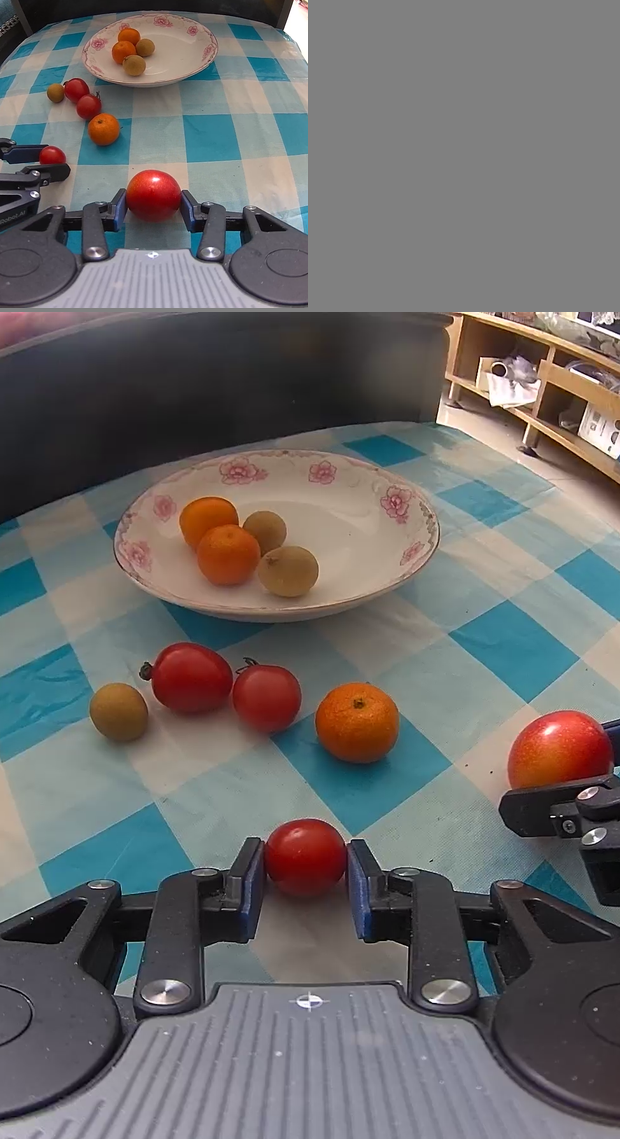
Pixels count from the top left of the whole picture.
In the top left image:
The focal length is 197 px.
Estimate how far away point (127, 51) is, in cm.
23.3
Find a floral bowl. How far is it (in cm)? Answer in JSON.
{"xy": [199, 44], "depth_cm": 24.7}
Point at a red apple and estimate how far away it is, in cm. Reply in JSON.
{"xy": [153, 195], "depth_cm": 11.9}
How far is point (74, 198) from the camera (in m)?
0.176
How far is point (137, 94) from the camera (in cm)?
23.2
